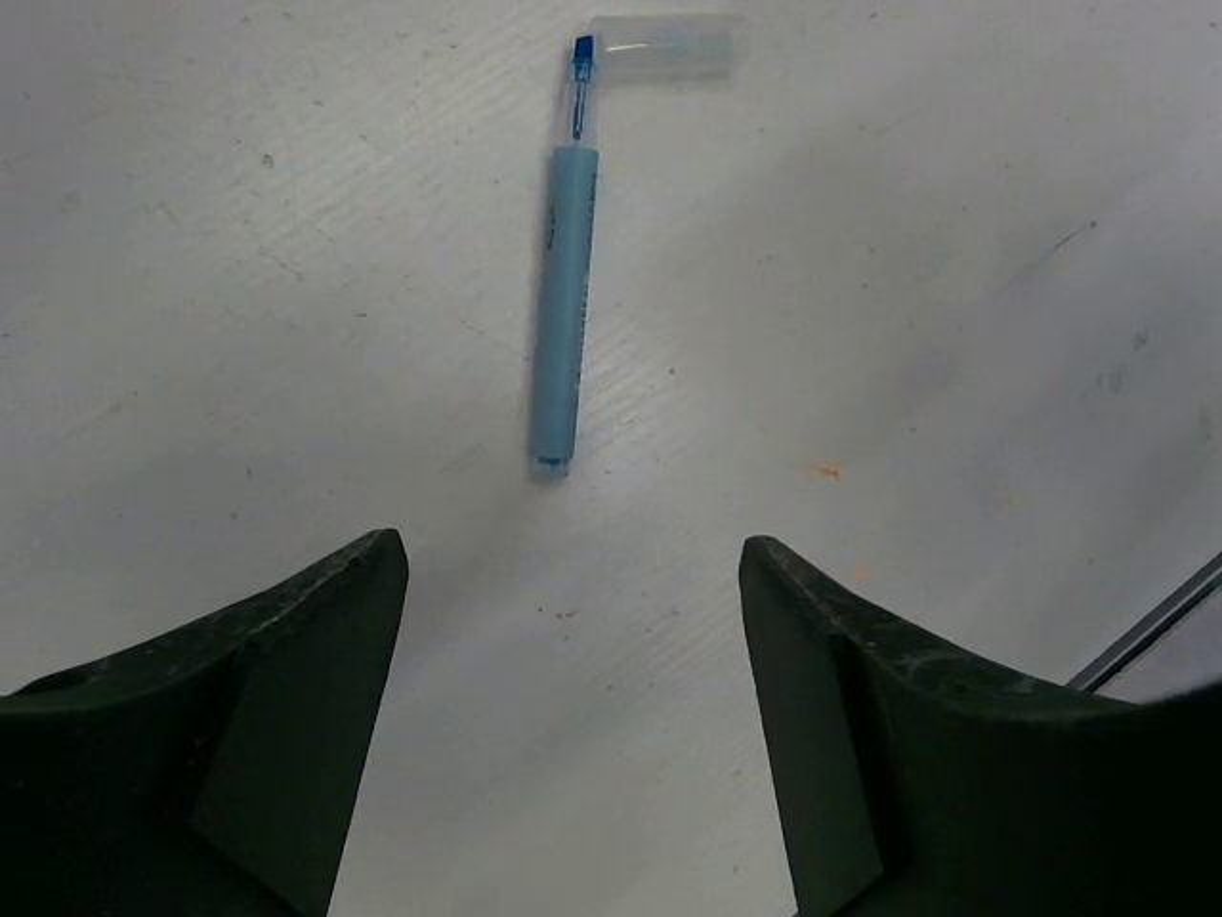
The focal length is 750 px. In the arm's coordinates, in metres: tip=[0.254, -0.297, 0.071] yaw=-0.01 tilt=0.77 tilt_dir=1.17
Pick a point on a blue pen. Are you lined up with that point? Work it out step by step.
Blue pen: at (575, 161)
Spot straight below the gripper: (508, 492)
Error right in the picture ~ 0.016 m
Error up in the picture ~ 0.082 m
Picture right, in the arm's axes = (cos(yaw), sin(yaw)) = (cos(-0.01), sin(-0.01)) = (1.000, -0.010)
Picture up, in the arm's axes = (-sin(yaw), cos(yaw)) = (0.010, 1.000)
Move = error right * picture right + error up * picture up = 0.016 * (1.000, -0.010) + 0.082 * (0.010, 1.000) = (0.017, 0.082) m
Target = tip + move = (0.254, -0.297) + (0.017, 0.082) = (0.271, -0.215) m
Distance to move = sqrt(0.017**2 + 0.082**2) = 0.084 m
Lined up (within 0.02 m)? 0.084 >= 0.02, so no
